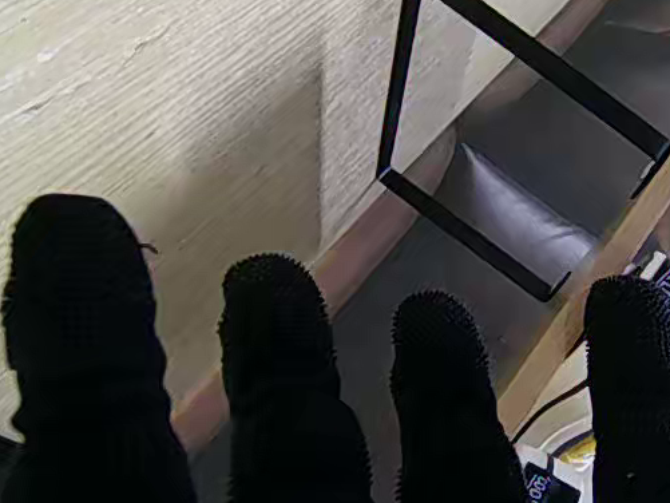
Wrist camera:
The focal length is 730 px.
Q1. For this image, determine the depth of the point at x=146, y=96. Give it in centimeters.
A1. The depth is 25.7 centimeters.

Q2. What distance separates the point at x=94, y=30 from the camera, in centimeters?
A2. Roughly 21.8 centimeters.

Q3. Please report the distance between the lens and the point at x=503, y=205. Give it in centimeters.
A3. It's 56.9 centimeters away.

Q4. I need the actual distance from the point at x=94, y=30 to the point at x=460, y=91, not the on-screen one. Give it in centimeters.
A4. My estimate is 39.5 centimeters.

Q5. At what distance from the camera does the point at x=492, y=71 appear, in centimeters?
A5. Depth: 61.3 centimeters.

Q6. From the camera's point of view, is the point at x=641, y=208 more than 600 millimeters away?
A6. No.

